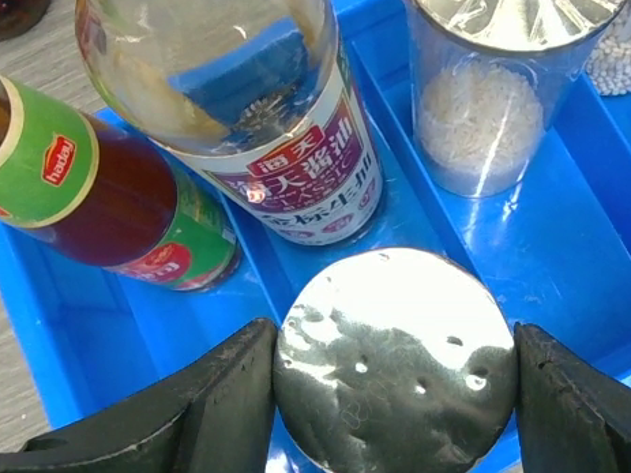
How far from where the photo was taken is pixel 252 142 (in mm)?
159

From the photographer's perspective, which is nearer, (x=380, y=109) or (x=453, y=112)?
(x=453, y=112)

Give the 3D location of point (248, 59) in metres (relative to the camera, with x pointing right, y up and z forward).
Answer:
(-0.014, 0.040, 0.139)

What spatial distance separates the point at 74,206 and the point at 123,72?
0.070 m

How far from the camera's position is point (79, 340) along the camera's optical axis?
263mm

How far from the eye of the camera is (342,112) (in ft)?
0.595

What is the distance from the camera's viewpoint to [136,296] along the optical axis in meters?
0.327

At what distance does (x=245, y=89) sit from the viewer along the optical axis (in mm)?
144

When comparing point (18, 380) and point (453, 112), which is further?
point (18, 380)

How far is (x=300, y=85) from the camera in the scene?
0.151m

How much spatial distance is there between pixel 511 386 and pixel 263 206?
0.114m

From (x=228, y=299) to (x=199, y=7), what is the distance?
0.208m

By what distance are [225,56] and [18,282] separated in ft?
0.529

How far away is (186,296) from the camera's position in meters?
0.322

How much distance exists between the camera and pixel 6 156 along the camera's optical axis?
0.172 m

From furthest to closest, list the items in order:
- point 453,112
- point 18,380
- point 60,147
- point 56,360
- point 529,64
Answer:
point 18,380 → point 56,360 → point 453,112 → point 60,147 → point 529,64

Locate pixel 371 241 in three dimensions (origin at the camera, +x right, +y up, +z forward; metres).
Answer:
(0.030, -0.003, 0.306)

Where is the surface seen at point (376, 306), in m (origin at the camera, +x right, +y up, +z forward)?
(0.014, -0.016, 0.132)

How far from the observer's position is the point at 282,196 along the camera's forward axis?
0.203m

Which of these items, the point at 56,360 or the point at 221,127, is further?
the point at 56,360

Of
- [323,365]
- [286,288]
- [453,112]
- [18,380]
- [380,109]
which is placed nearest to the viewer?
[323,365]

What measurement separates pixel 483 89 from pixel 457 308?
8.2 centimetres

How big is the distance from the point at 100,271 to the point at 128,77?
189 mm
